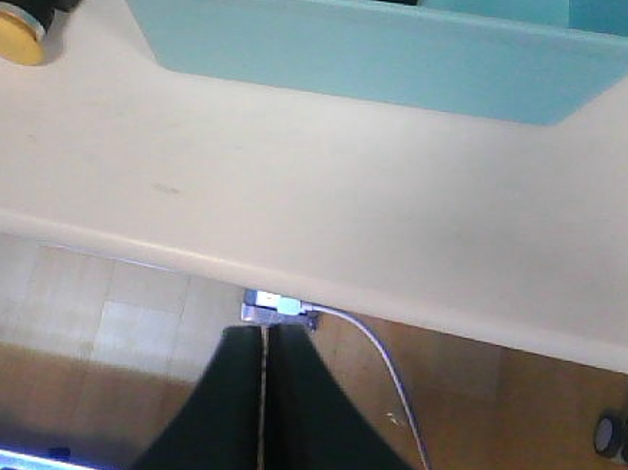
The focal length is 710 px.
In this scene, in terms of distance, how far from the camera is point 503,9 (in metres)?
0.39

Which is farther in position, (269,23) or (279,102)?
(279,102)

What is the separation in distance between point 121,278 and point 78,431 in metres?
0.25

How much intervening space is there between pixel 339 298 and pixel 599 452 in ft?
3.25

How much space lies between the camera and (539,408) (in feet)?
3.98

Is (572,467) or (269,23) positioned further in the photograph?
(572,467)

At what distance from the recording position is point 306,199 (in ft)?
1.21

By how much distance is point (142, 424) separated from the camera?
3.658 ft

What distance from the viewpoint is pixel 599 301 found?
36.4 centimetres

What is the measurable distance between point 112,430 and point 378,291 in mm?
871

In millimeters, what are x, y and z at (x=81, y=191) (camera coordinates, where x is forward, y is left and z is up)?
(360, 121, 22)

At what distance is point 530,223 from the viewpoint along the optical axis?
0.37 metres

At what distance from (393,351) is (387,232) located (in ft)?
2.89

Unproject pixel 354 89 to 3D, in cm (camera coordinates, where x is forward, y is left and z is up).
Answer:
(36.8, -2.1, 7.6)

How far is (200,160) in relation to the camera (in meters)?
0.37

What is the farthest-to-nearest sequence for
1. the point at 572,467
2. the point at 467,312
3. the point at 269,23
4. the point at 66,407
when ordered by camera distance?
1. the point at 572,467
2. the point at 66,407
3. the point at 467,312
4. the point at 269,23

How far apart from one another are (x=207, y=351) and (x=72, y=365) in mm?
216

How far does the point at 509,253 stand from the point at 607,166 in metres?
0.07

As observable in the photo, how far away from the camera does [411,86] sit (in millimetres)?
353

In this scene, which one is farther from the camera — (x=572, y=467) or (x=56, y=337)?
(x=572, y=467)

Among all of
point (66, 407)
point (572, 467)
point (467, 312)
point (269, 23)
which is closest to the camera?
point (269, 23)

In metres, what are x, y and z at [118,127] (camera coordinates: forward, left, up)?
(0.370, 0.104, 0.058)

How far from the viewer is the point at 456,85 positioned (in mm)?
344
